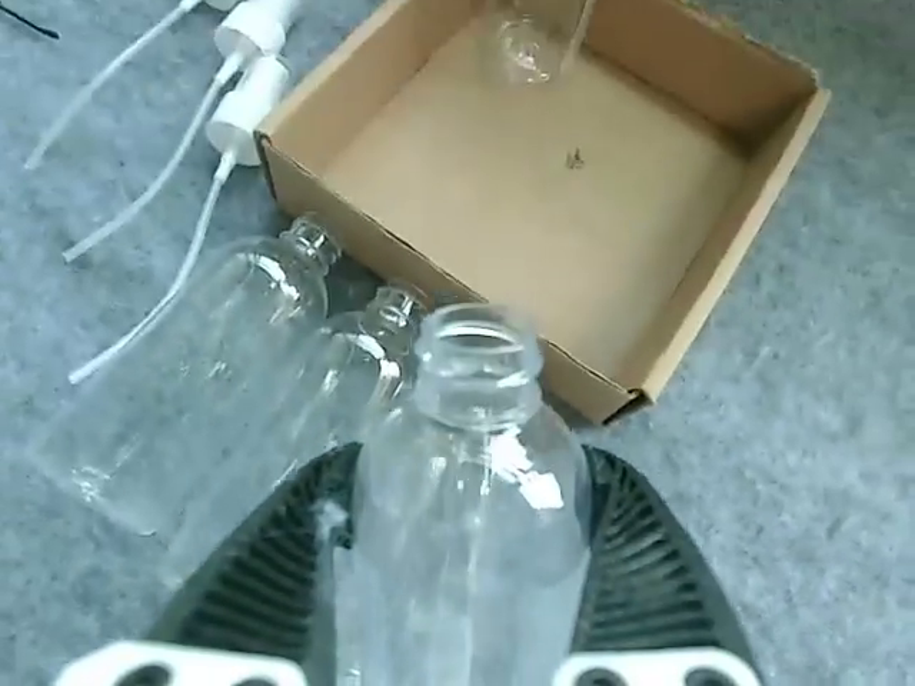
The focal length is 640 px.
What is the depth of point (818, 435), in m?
0.237
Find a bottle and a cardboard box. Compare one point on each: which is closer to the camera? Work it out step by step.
Bottle: at (472, 499), depth: about 9.5 cm
Cardboard box: at (595, 200), depth: about 25.9 cm
Comparison: 9.5 < 25.9
Answer: bottle
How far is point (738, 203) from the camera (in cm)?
24.4
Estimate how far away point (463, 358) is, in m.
0.090
